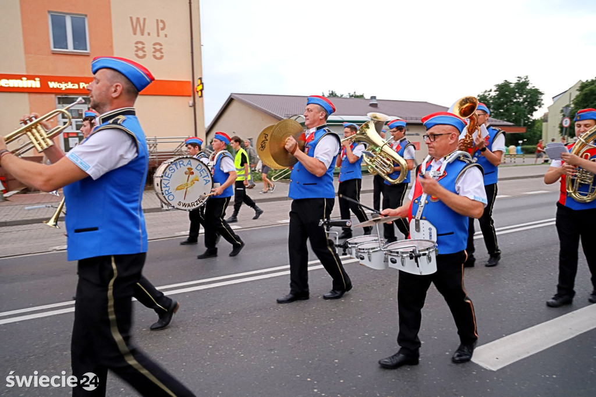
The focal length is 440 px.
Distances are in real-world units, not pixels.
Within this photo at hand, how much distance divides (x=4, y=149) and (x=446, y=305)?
4.07 meters

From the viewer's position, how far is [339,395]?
9.82ft

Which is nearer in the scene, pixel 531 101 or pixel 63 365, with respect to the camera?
pixel 63 365

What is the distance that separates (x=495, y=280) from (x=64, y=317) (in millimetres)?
4872

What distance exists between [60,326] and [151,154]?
13522mm

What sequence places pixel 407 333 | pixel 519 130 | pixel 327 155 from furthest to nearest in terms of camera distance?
pixel 519 130, pixel 327 155, pixel 407 333

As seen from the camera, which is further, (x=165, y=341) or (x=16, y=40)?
(x=16, y=40)

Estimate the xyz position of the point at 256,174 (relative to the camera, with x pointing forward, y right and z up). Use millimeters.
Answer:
(22312, -2058, 1212)

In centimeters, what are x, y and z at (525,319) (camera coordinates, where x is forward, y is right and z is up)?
(421, 215, -115)

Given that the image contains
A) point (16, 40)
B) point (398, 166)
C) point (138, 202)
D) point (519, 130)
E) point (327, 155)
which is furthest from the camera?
point (519, 130)

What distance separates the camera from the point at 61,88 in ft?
55.4

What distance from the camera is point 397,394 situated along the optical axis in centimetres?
300

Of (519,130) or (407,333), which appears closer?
(407,333)

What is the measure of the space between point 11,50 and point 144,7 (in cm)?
515

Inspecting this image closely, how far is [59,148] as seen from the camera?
296 cm

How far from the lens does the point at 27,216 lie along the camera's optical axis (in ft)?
36.9

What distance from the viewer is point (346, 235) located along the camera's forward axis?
26.6 ft

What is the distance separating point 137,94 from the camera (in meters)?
2.68

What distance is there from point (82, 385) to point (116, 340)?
292 millimetres

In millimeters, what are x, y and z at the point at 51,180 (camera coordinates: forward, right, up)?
(2162, -1198, 86)

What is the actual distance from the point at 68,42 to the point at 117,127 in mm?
17728

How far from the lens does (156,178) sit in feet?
19.8

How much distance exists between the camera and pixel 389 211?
11.6ft
